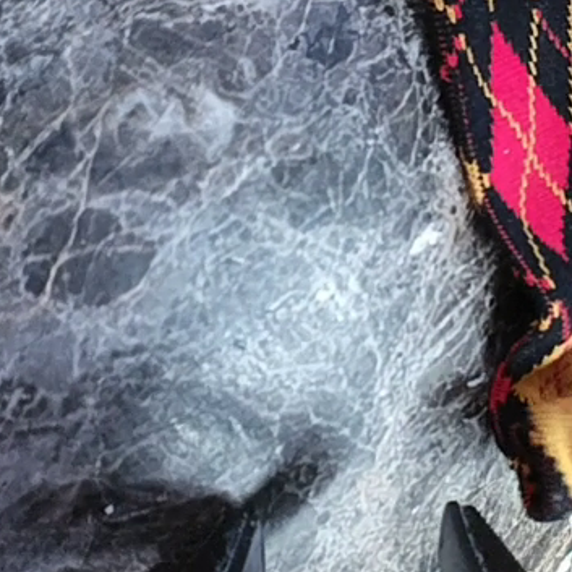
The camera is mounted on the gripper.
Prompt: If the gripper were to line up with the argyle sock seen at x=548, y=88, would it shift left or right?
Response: Right

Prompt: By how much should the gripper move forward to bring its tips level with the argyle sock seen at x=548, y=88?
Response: Approximately 7.1 cm

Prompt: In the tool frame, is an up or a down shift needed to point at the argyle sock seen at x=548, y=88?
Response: Up

